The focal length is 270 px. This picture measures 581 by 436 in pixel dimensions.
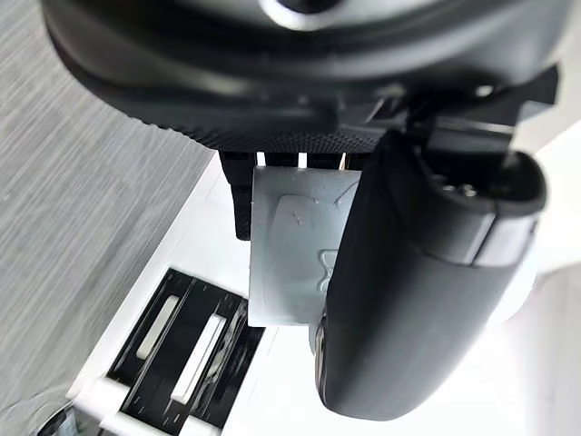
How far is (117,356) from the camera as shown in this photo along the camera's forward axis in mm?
1305

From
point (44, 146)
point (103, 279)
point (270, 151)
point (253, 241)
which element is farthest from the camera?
point (103, 279)

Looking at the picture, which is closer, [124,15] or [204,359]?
[124,15]

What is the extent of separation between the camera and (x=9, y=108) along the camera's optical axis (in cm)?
64.6

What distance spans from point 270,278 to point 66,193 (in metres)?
1.106

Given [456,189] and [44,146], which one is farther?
[44,146]

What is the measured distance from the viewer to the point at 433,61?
4.0 centimetres

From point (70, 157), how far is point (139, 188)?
34.8 cm

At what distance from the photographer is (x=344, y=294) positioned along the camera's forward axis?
2.44 inches

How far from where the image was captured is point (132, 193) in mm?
1174

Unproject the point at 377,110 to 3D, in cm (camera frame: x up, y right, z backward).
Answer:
(2.2, 1.3, -4.9)

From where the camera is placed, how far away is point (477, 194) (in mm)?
44

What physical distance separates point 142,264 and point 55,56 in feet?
3.249

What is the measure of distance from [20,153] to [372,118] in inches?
40.62

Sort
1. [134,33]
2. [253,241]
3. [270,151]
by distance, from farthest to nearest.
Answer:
[253,241], [270,151], [134,33]

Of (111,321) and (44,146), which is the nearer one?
(44,146)

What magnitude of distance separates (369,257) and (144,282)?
1616mm

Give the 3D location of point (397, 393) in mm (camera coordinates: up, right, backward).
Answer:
(-38, 22, -65)

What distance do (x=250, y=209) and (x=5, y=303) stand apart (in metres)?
1.149

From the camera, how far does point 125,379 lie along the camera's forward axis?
1.298 meters

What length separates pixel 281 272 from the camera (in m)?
0.099

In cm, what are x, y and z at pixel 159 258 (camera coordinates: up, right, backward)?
(-14.5, -79.0, -148.8)

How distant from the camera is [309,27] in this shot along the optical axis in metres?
0.038
